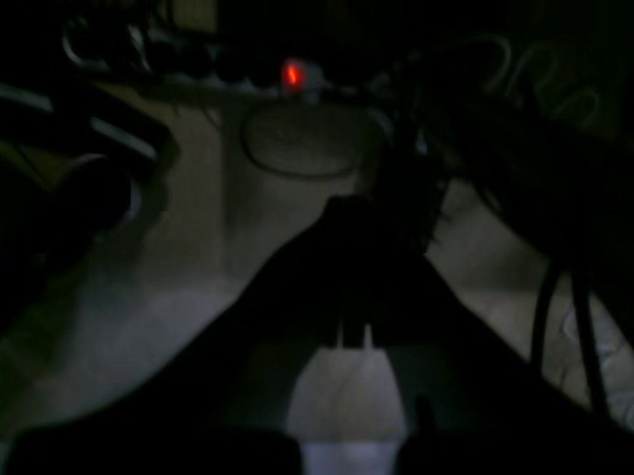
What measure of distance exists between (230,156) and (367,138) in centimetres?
24.7

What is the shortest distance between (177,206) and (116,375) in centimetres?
51.6

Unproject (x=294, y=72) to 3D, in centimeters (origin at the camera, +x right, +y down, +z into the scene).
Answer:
(-2.8, -21.9, 48.3)

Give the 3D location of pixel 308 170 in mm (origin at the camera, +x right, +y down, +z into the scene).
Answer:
(-14, -124, 672)

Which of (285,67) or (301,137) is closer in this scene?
(285,67)

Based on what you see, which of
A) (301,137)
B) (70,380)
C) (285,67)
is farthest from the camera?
(70,380)

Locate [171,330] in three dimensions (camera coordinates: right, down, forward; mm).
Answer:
(-334, 215, 859)

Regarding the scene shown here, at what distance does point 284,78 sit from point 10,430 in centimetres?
119.7

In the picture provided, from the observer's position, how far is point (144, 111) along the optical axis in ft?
2.009

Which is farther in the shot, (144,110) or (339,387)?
(339,387)

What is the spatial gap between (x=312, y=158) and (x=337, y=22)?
0.225 metres

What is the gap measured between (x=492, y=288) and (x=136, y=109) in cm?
81.5

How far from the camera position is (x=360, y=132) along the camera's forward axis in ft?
2.086

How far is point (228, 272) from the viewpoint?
30.81 inches

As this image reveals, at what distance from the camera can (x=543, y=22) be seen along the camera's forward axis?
0.491 m

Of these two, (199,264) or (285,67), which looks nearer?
(285,67)

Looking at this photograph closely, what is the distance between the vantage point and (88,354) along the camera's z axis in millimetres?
890

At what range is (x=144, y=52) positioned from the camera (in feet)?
1.558

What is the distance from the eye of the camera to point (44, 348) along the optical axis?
879 millimetres

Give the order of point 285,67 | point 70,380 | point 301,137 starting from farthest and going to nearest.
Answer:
1. point 70,380
2. point 301,137
3. point 285,67

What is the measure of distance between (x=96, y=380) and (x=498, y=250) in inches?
40.25

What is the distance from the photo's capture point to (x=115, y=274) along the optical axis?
0.781 m

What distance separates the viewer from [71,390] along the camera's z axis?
3.125ft
